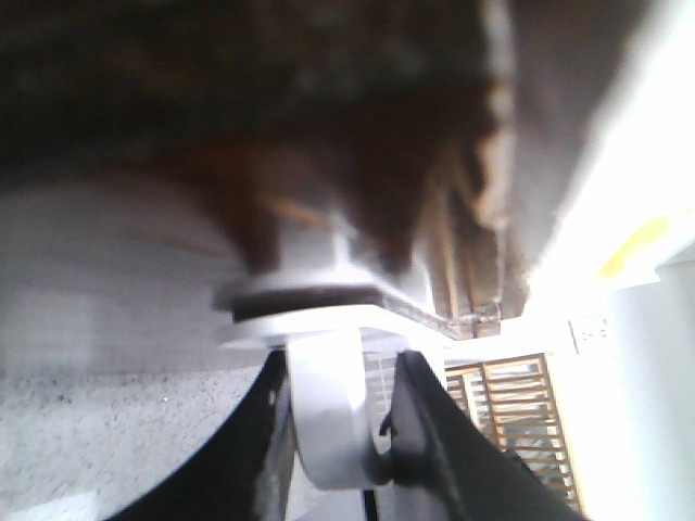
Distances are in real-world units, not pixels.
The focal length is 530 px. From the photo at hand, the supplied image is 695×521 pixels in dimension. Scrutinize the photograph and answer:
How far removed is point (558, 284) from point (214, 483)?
140 millimetres

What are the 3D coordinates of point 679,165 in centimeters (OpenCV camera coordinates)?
(4.8, -1.1, 7.9)

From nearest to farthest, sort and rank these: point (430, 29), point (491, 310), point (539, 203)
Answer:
point (430, 29), point (539, 203), point (491, 310)

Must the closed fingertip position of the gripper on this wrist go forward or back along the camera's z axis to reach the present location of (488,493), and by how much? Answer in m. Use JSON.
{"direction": "back", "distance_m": 0.049}

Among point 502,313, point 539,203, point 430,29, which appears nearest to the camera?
point 430,29

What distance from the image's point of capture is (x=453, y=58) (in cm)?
4.3

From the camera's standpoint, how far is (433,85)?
0.152ft

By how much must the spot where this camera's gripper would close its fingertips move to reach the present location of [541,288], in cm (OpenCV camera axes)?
(6.3, -1.7, 5.7)

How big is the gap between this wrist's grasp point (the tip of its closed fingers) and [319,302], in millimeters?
20

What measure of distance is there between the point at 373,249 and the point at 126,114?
4.9cm

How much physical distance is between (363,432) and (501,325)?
208 mm

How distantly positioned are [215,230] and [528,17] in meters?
0.045

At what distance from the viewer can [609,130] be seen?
0.200 feet

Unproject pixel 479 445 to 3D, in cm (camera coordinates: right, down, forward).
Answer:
(1.9, 3.0, 7.9)

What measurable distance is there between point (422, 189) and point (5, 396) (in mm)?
233

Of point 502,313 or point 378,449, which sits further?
point 502,313

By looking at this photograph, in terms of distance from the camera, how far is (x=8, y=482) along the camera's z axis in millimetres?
220

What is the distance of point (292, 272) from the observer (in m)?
0.092

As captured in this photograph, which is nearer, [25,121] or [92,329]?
[25,121]

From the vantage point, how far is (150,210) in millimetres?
62

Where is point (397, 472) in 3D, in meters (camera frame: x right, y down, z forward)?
(0.010, 0.046, 0.107)

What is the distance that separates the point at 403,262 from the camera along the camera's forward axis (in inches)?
3.85

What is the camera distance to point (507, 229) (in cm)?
9.1

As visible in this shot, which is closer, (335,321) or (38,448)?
(335,321)

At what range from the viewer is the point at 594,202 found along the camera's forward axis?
0.085m

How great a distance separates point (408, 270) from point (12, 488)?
21.3cm

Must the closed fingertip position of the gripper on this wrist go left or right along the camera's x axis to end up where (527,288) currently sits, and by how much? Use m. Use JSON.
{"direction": "right", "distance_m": 0.056}
